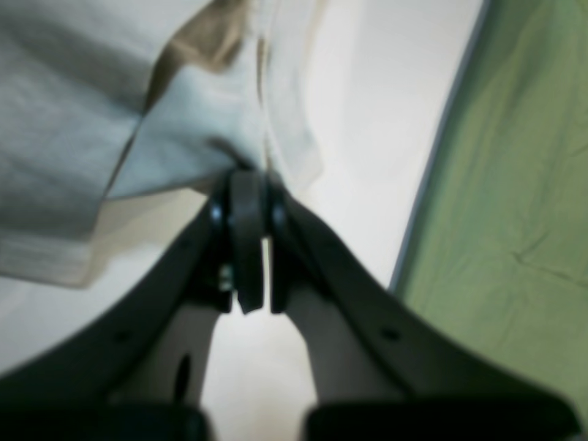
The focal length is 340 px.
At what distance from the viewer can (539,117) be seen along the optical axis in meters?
0.309

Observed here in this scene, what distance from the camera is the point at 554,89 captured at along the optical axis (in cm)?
31.8

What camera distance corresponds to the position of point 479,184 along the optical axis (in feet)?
0.903

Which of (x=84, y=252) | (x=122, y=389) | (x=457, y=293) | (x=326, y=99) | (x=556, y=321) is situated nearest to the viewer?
(x=122, y=389)

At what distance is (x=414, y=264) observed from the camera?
25.0 centimetres

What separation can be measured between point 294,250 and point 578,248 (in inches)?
16.31

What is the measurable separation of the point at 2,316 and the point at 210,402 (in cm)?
11.2

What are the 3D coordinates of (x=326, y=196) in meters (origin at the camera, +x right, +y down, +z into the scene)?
(0.019, -0.015, 0.208)

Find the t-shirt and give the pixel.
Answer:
(21, 123)

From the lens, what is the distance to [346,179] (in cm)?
21.5

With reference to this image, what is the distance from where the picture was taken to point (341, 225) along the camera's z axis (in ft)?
0.712

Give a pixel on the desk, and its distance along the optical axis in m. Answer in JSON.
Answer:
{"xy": [388, 92], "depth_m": 0.224}

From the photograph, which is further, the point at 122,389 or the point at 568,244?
the point at 568,244

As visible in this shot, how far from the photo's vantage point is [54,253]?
0.434ft

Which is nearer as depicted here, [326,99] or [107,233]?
[107,233]

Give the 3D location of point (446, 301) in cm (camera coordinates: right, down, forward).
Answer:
(11.7, 6.3, 27.3)

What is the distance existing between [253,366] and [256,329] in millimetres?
22

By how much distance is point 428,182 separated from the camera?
25.3 cm

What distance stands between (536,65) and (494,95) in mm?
65
